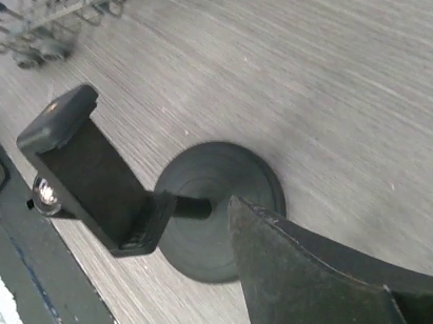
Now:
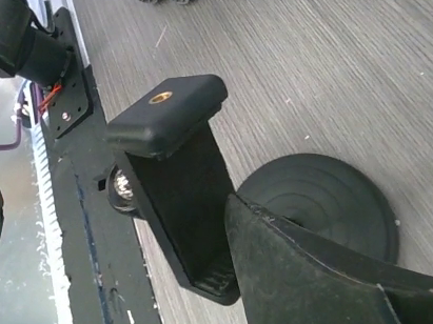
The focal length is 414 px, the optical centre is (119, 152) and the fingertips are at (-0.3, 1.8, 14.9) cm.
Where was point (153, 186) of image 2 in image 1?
[62, 175]
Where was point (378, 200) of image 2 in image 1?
[256, 161]
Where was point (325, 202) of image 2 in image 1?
[218, 176]
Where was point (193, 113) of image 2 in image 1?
[75, 110]
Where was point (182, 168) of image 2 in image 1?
[80, 157]
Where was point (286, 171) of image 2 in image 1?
[183, 165]
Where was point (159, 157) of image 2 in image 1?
[59, 145]
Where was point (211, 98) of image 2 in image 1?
[87, 99]
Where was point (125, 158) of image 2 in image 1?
[37, 158]
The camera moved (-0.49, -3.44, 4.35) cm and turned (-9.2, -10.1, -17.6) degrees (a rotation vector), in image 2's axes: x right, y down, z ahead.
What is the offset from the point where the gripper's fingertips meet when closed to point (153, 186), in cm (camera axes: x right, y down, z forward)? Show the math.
In image 1: (62, 175)
Lens distortion: small
Corrected for the turn = (62, 175) rotated by (9.2, 10.1, 17.6) degrees = (140, 102)
Shift in y = 102 − 186 = -84 px
Pixels from centre = 102 − 152 = -50 px
Depth = (focal length × move down − pixels from centre × move ahead) / shift = (414 × (-3.44) − (-50) × 4.35) / (-84) = (-1424.16 − (-217.5)) / (-84) = -1206.66 / (-84) = 14.4 cm
Right of the camera = (x − centre x) × depth / focal length = (153 − 119) × 14.4 / 414 = 1.2 cm
Down from the camera = (y − centre y) × depth / focal length = (186 − 152) × 14.4 / 414 = 1.2 cm
Offset = (right, down, depth) − fingertips = (1.2, 1.2, 14.4) − (-0.3, 1.8, 14.9) = (1.5, -0.6, -0.5) cm
Is that point where the fingertips would close? yes
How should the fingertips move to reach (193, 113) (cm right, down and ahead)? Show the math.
In image 1: (75, 110)
Lens distortion: small
Corrected for the turn = (75, 110) rotated by (9.2, 10.1, 17.6) degrees = (173, 42)
Shift in y = 42 − 113 = -71 px
Pixels from centre = 42 − 152 = -110 px
Depth = (focal length × move down − pixels from centre × move ahead) / shift = (414 × (-3.44) − (-110) × 4.35) / (-71) = (-1424.16 − (-478.5)) / (-71) = -945.66 / (-71) = 13.3 cm
Right of the camera = (x − centre x) × depth / focal length = (193 − 119) × 13.3 / 414 = 2.4 cm
Down from the camera = (y − centre y) × depth / focal length = (113 − 152) × 13.3 / 414 = -1.3 cm
Offset = (right, down, depth) − fingertips = (2.4, -1.3, 13.3) − (-0.3, 1.8, 14.9) = (2.7, -3.1, -1.6) cm
Is that point where the fingertips would close? no
